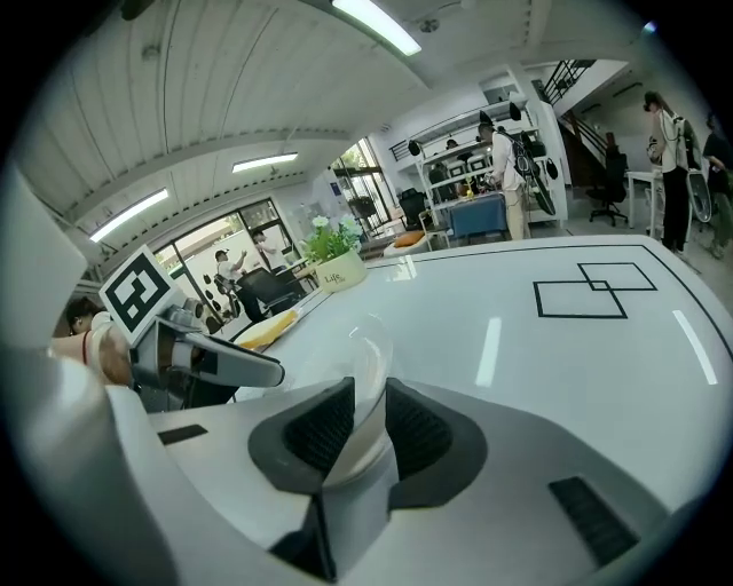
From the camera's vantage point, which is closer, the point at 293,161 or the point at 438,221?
the point at 438,221

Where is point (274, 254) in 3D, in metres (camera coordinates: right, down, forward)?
(-2.074, -0.894, 3.424)

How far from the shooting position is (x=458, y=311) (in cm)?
18.8

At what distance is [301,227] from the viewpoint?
12.946 feet

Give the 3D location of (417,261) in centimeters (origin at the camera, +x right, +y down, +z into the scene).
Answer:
(11.0, -7.9, 38.5)

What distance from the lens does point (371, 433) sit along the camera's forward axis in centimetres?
11.4

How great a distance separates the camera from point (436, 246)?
2639 millimetres

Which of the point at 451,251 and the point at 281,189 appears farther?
the point at 281,189

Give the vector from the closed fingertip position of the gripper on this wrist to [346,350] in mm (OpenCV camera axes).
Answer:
(-22, 16, 102)

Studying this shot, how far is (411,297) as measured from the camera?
0.258 meters

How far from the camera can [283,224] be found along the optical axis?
405.9 cm

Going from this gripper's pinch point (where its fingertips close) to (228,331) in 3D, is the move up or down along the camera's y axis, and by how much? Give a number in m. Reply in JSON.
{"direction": "down", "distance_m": 0.705}

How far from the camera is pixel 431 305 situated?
219 millimetres

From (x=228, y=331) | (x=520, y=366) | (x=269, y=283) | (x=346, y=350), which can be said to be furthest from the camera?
(x=228, y=331)

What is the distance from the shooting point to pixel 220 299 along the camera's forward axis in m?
3.151

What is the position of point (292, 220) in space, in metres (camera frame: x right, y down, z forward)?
(-1.921, -1.884, 3.897)

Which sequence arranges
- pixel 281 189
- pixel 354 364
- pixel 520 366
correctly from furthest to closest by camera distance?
1. pixel 281 189
2. pixel 354 364
3. pixel 520 366

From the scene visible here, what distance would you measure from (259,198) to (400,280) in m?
4.857

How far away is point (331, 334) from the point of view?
260 mm

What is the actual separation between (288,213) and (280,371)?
477.1 centimetres

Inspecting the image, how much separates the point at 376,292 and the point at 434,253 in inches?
6.87

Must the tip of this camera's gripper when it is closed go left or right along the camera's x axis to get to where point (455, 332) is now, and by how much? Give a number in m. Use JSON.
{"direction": "right", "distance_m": 0.095}

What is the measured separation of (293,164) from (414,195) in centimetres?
284.0

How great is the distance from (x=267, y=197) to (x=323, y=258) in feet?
15.397

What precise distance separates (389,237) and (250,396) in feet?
13.988

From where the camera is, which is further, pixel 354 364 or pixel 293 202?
pixel 293 202

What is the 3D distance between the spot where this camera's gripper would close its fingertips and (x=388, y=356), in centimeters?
6.9
